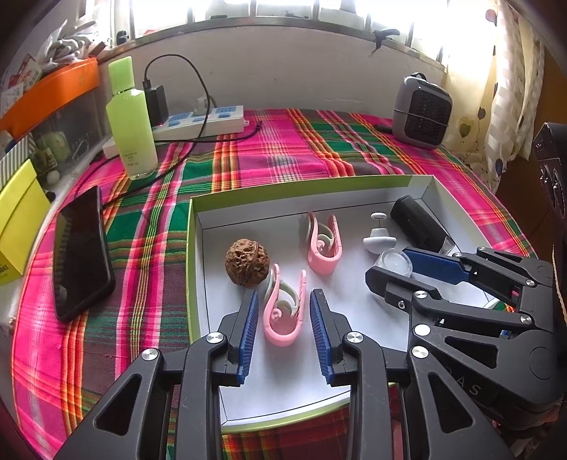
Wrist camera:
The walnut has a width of 3 centimetres.
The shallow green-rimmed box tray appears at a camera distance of 10 centimetres.
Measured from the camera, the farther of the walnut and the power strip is the power strip.
